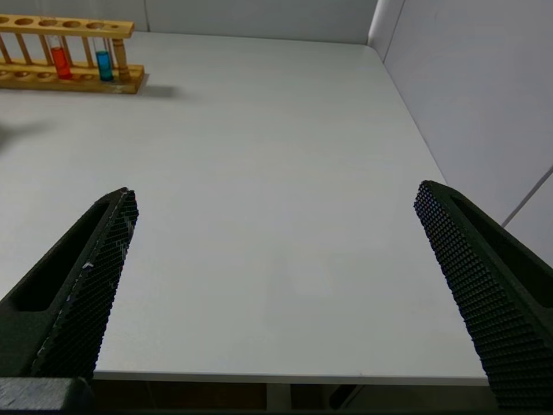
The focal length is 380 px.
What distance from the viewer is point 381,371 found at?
28.3 cm

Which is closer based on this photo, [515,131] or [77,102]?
[515,131]

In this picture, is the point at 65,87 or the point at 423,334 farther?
the point at 65,87

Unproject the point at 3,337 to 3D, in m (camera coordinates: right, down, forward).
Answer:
(-0.052, 0.025, 0.067)

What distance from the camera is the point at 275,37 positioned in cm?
69.1

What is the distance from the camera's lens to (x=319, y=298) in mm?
323

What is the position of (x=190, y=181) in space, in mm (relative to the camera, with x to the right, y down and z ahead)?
(-95, -28, 409)

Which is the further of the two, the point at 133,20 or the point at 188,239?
the point at 133,20

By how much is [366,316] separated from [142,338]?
0.589 ft

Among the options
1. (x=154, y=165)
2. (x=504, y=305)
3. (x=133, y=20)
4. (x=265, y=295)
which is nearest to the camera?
(x=504, y=305)

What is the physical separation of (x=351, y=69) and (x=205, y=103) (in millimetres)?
269

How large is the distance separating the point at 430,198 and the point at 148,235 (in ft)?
0.940

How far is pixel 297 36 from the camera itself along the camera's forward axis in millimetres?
694

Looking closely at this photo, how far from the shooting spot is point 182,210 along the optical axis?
14.79 inches

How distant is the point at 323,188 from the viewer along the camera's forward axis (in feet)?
1.389

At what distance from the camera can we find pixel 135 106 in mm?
498

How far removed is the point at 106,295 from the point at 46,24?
506mm

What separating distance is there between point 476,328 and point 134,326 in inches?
9.99

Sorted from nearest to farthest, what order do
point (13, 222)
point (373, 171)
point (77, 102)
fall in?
point (13, 222)
point (373, 171)
point (77, 102)

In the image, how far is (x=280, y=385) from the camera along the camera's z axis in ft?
0.965

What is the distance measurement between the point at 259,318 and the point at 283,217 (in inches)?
4.59

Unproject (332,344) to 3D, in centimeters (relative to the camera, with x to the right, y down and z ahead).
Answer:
(4.3, 10.6, 29.4)

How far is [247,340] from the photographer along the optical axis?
0.287 metres
